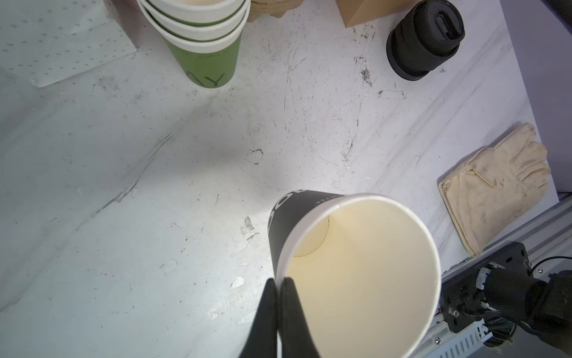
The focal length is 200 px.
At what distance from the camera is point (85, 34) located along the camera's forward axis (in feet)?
0.639

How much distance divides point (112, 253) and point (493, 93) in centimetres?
65.4

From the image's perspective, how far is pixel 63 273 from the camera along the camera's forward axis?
22.2 cm

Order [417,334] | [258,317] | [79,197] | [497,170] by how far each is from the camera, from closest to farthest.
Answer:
[258,317]
[417,334]
[79,197]
[497,170]

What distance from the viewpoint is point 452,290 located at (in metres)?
0.323

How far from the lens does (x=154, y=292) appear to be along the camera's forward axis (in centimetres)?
24.0

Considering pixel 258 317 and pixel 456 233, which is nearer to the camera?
pixel 258 317

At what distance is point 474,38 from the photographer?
37.6 centimetres

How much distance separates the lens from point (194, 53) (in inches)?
6.87

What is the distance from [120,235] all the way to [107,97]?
0.153 metres

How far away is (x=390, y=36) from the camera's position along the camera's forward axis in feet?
1.065

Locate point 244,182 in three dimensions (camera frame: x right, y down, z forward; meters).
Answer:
(-0.048, 0.007, 0.269)

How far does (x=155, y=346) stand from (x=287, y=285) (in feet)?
0.840

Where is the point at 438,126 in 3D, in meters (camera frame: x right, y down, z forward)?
(0.272, -0.081, 0.345)

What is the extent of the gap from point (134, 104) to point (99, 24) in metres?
0.076

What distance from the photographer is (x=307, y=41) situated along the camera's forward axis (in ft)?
0.984

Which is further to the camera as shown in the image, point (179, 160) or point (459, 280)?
point (459, 280)

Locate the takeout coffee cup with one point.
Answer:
(362, 272)
